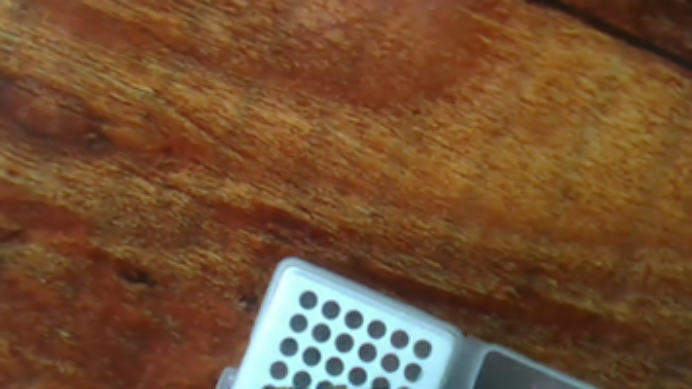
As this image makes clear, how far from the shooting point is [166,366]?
427mm

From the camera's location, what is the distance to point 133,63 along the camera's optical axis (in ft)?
1.42

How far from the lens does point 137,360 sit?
42.6 cm

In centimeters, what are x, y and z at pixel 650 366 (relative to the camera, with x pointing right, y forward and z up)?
(14.9, 43.8, -8.4)

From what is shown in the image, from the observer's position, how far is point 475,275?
0.44m

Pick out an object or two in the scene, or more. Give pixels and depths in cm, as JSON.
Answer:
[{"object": "rack", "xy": [350, 343], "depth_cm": 37.5}]

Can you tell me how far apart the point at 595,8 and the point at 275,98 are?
16.9 centimetres

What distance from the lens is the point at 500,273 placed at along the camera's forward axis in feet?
1.43

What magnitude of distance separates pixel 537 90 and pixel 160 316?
218mm

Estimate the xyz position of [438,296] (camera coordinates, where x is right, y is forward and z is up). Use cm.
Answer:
(4.5, 43.5, -5.0)

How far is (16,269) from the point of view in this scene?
0.42 m

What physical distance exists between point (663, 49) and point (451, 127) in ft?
0.38

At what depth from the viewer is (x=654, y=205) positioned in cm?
44.2

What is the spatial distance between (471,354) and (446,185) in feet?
0.29

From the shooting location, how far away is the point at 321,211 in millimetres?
434
